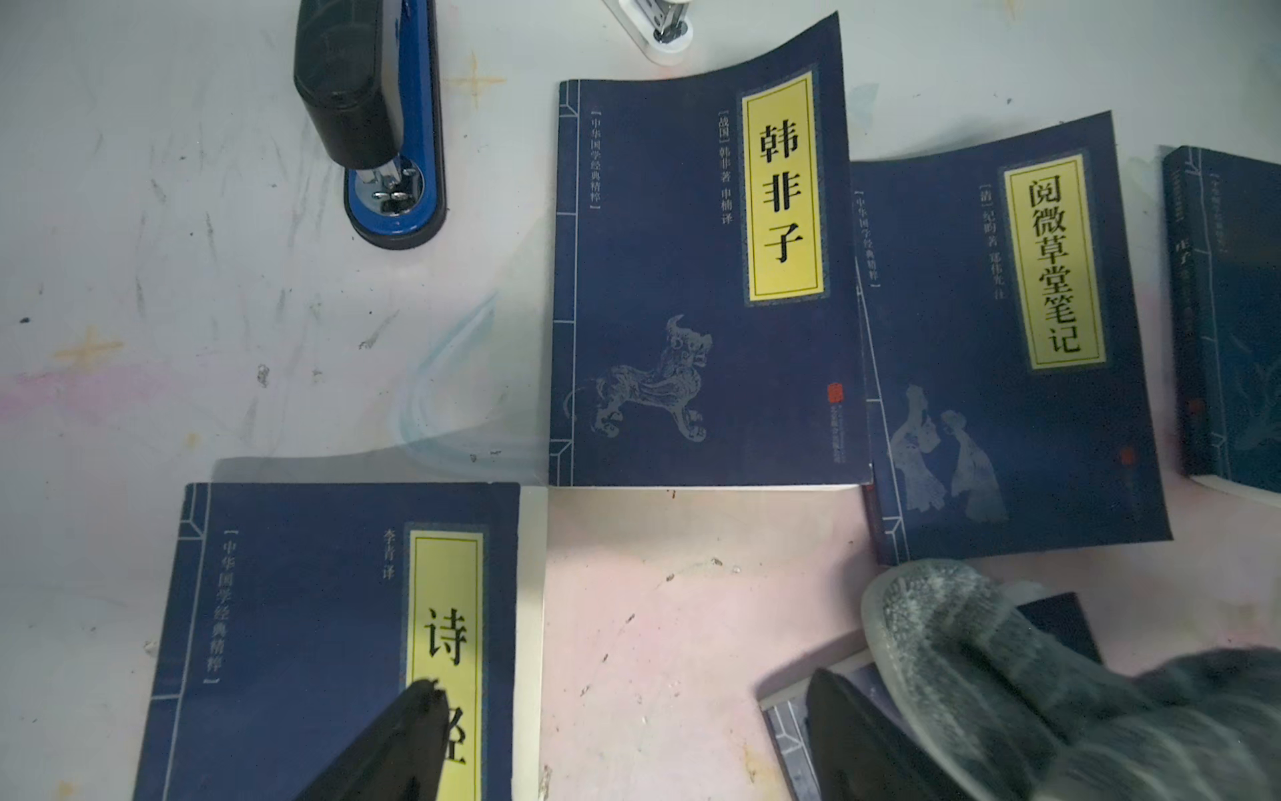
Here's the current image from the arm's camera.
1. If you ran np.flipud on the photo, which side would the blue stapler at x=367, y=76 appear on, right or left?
Left
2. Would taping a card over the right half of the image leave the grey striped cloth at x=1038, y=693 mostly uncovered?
No
